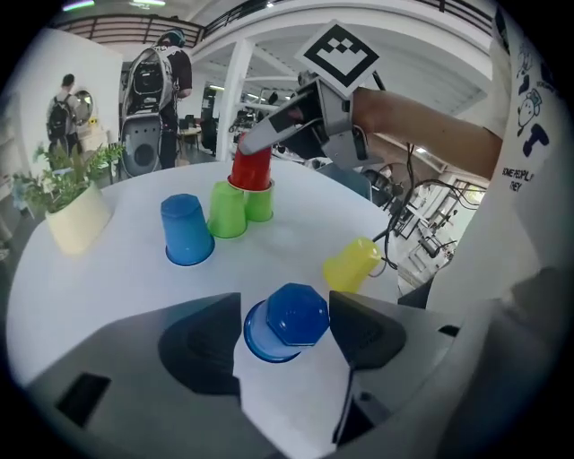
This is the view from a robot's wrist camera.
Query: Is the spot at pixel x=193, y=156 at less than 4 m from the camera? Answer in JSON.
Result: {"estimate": true}
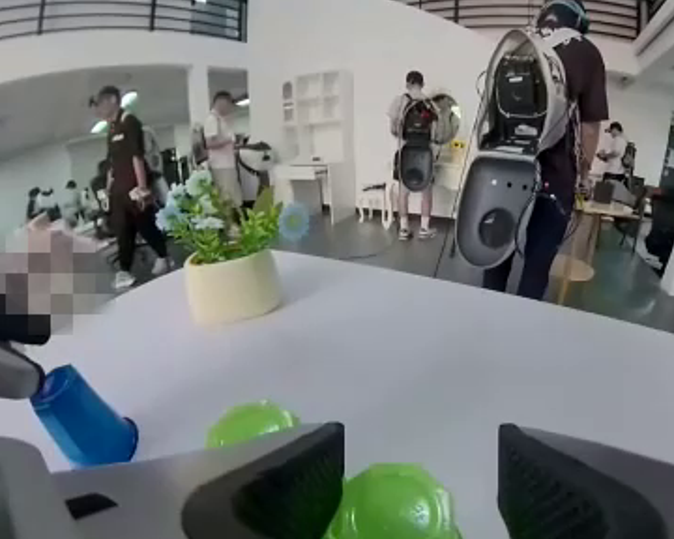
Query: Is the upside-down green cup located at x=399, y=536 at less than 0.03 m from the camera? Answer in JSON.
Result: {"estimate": false}
